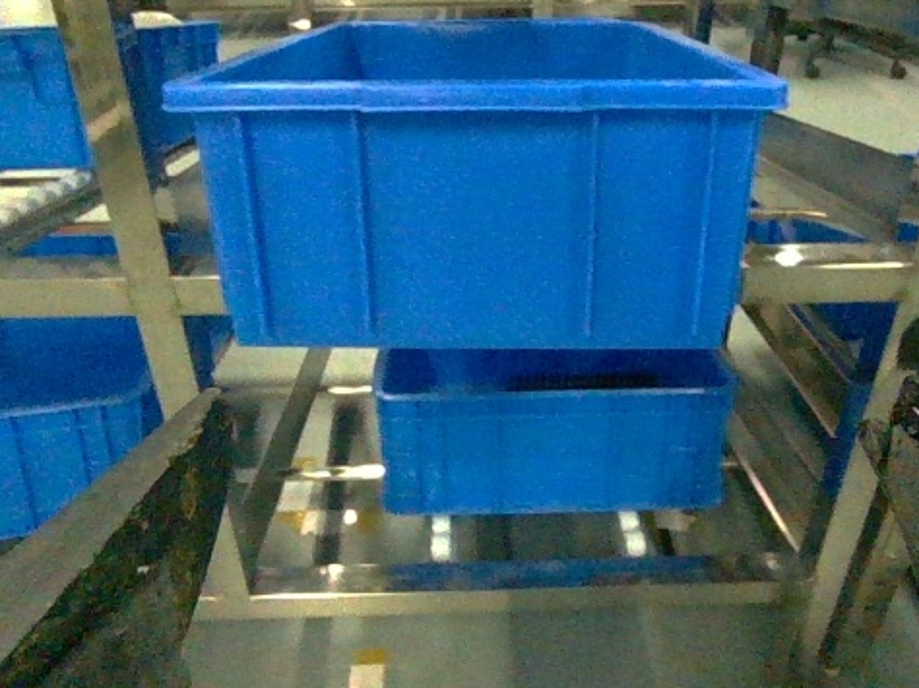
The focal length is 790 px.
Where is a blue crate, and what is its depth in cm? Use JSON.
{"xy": [629, 446], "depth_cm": 93.1}
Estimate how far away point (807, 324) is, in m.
1.260
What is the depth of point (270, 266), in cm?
48.3
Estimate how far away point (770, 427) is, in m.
1.056
